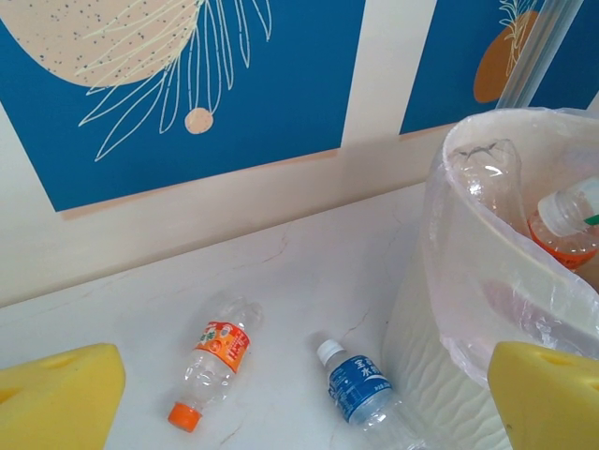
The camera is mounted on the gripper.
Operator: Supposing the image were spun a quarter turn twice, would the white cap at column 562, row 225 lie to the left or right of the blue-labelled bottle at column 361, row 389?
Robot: left
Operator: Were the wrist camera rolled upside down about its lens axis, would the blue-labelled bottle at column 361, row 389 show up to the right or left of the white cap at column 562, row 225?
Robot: right
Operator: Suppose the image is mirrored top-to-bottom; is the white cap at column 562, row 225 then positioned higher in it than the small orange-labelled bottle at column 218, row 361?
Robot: no
